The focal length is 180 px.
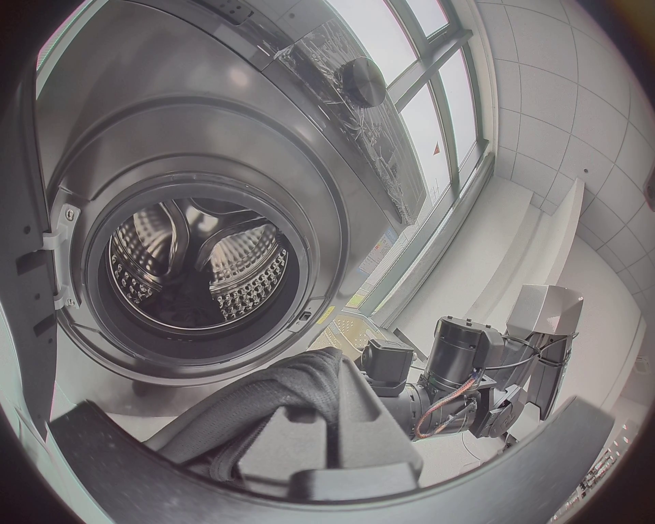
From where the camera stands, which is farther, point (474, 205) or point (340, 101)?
point (474, 205)

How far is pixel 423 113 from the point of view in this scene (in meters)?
0.98

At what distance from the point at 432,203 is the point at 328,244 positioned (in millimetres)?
2006

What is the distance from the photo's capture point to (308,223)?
0.773 ft

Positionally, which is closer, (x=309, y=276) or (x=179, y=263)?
(x=309, y=276)

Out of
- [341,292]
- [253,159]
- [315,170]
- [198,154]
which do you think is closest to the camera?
[198,154]

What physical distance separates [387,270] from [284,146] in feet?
6.56

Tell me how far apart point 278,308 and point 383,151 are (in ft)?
1.05

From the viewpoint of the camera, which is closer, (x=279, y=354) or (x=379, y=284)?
(x=279, y=354)

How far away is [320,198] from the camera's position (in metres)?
0.22

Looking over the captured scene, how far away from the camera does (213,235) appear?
0.41m

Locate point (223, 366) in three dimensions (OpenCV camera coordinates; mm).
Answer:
(-209, 210, 295)

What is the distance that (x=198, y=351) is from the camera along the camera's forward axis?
0.27m

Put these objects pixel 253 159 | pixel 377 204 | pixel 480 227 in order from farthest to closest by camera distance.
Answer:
1. pixel 480 227
2. pixel 377 204
3. pixel 253 159

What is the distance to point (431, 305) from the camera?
205.9cm

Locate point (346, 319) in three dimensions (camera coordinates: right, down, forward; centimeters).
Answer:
(10.0, 30.6, 91.6)

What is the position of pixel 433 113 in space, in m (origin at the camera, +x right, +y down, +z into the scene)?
(0.853, -1.196, 1.021)

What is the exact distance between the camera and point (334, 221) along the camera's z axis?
0.25 m

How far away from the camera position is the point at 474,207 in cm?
193.5

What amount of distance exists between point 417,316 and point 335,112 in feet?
8.06

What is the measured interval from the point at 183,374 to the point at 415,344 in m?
2.46

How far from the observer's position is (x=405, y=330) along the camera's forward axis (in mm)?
2168
